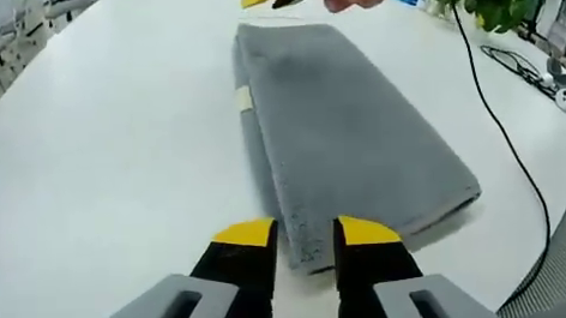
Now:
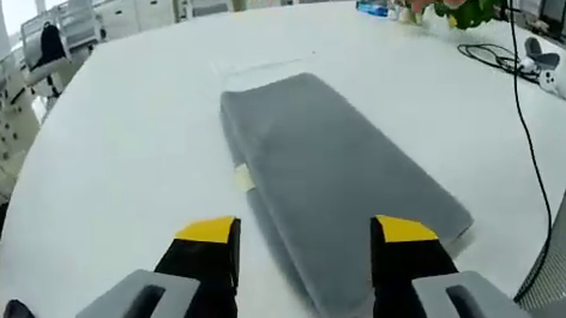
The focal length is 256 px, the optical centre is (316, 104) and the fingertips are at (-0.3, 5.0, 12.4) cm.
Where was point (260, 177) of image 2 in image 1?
[260, 99]
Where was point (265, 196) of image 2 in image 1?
[261, 117]
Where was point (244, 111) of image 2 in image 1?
[257, 42]
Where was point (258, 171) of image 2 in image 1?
[259, 93]
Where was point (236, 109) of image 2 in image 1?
[250, 40]
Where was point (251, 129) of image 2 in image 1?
[261, 57]
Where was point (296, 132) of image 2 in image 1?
[307, 68]
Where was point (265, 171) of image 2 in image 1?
[266, 95]
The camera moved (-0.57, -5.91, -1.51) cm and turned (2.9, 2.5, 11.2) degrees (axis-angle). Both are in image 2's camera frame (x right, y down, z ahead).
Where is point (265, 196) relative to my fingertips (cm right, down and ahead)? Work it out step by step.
Same point in image 1: (261, 117)
Lens distortion: too large to triangulate
Depth by eye ≈ 24.1 cm
Right of the camera ≈ -5.1 cm
Down from the camera ≈ 9.2 cm
Offset = (right, down, depth) - fingertips = (-5.1, 9.2, 24.1) - (-0.3, 5.0, 12.4) = (-4.8, 4.2, 11.7) cm
If I closed now, would that point be between the fingertips? no
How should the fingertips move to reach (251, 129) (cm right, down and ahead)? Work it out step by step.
Same point in image 1: (261, 57)
Lens distortion: small
Corrected for the turn = (261, 57) rotated by (-2.9, -2.5, -11.2) degrees = (243, 82)
Shift in y = 82 - 129 = -47 px
Pixels from centre = 82 - 104 = -22 px
Depth = (focal length × move down - pixels from centre × move ahead) / shift = (256 × (-5.91) - (-22) × (-1.51)) / (-47) = (-1512.96 - 33.22) / (-47) = -1546.18 / (-47) = 32.9 cm
Right of the camera ≈ -8.6 cm
Down from the camera ≈ 3.2 cm
Offset = (right, down, depth) - fingertips = (-8.6, 3.2, 32.9) - (-0.3, 5.0, 12.4) = (-8.3, -1.8, 20.5) cm
If I closed now, would that point be between the fingertips? no
